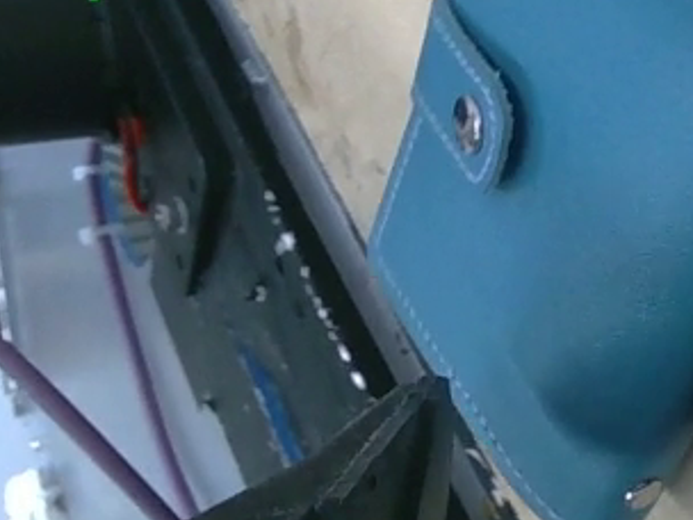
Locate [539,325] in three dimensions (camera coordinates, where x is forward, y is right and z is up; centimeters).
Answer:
(15.5, 3.0, -1.0)

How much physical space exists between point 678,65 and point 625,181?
0.019 meters

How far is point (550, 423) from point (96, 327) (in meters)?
0.454

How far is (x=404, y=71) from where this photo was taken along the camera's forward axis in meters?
0.230

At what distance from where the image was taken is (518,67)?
0.482 ft

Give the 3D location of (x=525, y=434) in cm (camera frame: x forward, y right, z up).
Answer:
(16.4, 3.0, -2.9)

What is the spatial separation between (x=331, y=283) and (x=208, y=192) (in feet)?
0.233

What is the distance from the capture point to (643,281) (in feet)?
0.431

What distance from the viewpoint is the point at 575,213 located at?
14.1 cm

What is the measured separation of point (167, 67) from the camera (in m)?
0.353

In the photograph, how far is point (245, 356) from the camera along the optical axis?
0.356 meters

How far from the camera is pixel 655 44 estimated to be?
4.71 inches

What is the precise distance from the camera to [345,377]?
0.941 feet

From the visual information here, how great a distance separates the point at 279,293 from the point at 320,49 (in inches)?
3.35

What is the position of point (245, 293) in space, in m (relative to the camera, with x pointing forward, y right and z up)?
(0.346, -0.031, -0.010)

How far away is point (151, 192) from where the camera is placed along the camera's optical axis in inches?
15.69
